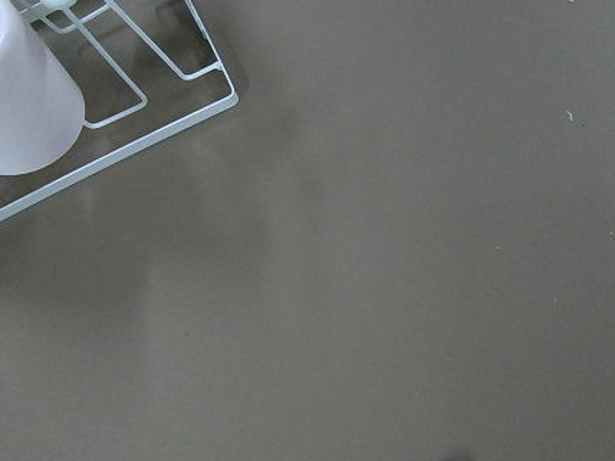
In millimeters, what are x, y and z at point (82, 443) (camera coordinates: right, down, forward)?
(-144, 137, 439)

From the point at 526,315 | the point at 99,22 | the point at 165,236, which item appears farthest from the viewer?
the point at 99,22

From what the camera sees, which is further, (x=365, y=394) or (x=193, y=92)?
(x=193, y=92)

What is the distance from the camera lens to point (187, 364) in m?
0.44

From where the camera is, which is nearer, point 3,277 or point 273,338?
point 273,338

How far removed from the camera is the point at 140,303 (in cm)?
45.4

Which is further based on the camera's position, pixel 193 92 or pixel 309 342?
pixel 193 92

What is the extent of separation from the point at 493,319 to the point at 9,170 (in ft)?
0.99

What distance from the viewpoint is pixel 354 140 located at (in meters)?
0.46

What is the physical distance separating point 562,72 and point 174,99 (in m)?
0.27

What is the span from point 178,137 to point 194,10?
90 mm

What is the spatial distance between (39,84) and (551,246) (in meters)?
0.32

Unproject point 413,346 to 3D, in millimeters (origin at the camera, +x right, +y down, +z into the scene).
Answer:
(68, 76, 428)

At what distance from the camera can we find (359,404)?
42.4 cm

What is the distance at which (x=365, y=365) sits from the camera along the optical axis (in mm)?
429

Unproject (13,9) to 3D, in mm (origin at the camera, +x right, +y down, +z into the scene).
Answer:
(-142, -107, 336)

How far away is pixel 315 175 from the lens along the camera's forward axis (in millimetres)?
459

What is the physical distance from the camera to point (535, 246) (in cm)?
43.3

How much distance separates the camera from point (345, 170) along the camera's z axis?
0.46 metres

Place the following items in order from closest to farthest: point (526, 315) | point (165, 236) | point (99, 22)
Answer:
point (526, 315) < point (165, 236) < point (99, 22)

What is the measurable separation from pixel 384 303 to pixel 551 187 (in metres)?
0.14

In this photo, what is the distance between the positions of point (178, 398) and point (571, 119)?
1.055 ft

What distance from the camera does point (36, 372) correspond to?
0.45 metres
